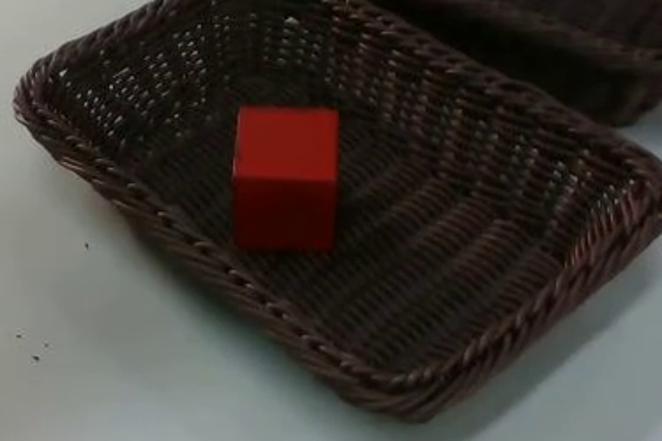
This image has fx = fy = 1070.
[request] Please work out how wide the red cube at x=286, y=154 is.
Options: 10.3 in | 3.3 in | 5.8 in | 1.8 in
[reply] 1.8 in
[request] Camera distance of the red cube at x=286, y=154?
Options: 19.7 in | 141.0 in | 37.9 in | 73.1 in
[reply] 19.7 in
